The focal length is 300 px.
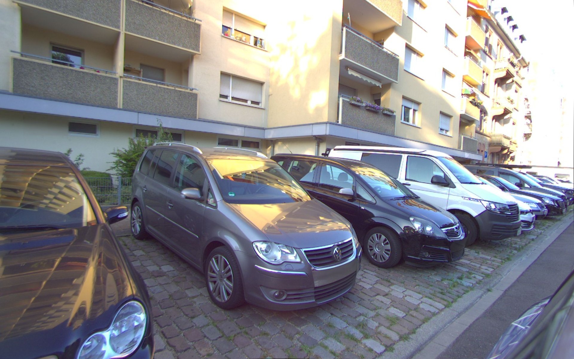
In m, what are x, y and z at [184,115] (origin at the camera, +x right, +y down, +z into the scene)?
(-4.01, -2.36, 12.04)

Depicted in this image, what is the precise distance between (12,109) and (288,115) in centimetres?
976

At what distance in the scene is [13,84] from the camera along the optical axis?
888 centimetres

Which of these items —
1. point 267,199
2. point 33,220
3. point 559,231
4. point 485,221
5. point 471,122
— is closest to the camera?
point 33,220

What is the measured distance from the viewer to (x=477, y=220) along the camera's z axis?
6.08 meters

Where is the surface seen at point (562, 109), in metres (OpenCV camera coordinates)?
(42.72, -9.79, 45.40)

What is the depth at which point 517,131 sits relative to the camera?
3163cm

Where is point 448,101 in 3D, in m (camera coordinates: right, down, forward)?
(11.17, -4.82, 20.06)

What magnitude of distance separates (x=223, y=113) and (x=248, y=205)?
10935mm

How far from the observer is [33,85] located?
915cm

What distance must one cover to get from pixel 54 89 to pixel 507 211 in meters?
12.7

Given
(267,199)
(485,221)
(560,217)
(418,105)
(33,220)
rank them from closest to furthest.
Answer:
(33,220), (267,199), (485,221), (560,217), (418,105)

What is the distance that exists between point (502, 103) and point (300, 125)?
2705cm

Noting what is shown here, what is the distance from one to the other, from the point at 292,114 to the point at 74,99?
8258 mm

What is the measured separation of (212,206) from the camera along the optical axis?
10.9 feet

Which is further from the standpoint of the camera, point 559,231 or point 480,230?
point 559,231

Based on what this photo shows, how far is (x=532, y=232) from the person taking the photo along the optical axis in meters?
8.01

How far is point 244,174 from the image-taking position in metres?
4.27

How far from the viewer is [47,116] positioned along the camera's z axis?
977cm

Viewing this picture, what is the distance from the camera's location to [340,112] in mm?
12086

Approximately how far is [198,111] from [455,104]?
17861mm

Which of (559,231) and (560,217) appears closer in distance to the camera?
(559,231)

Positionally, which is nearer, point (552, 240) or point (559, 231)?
point (552, 240)
